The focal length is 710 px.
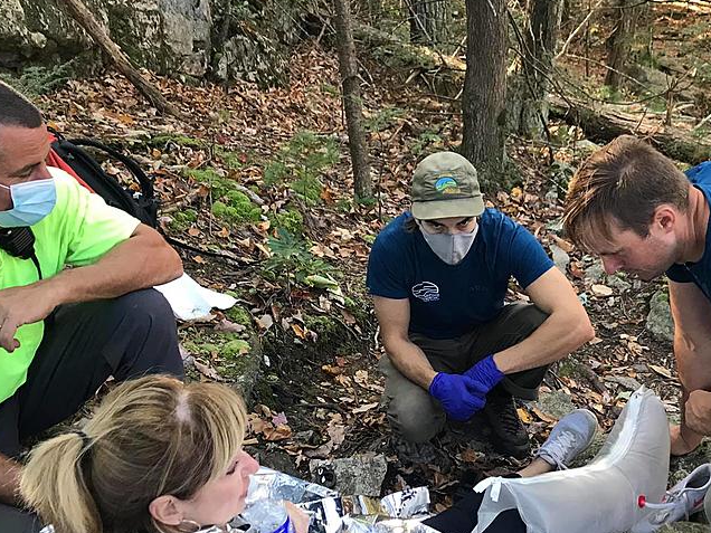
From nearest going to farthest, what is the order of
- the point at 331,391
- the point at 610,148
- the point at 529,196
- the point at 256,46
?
the point at 610,148
the point at 331,391
the point at 529,196
the point at 256,46

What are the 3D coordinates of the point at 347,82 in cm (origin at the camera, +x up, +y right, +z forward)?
(162, -6, 644)

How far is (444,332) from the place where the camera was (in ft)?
13.0

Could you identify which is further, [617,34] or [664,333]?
[617,34]

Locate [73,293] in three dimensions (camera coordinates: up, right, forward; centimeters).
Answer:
(-11, -104, 271)

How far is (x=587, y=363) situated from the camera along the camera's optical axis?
4.94 m

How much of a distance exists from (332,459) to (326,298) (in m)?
1.41

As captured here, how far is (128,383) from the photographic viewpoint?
1.95m

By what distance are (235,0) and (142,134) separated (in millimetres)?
3763

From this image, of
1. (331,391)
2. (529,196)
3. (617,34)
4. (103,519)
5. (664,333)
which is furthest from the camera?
(617,34)

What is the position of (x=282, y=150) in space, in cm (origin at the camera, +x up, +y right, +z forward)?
(112, -70, 706)

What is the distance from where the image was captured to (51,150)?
11.7ft

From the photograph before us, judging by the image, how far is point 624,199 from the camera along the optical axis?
248 cm

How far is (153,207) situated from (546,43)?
6211 millimetres

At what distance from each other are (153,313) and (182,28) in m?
6.26

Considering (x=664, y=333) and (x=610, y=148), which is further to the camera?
(x=664, y=333)

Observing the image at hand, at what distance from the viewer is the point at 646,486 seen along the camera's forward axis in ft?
9.92

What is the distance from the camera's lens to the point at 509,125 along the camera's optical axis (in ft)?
26.7

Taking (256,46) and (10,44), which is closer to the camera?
(10,44)

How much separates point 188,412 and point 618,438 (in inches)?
85.0

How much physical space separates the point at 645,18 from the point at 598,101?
4.53 meters

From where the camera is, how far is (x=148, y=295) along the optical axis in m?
2.98

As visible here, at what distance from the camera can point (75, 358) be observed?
293 centimetres
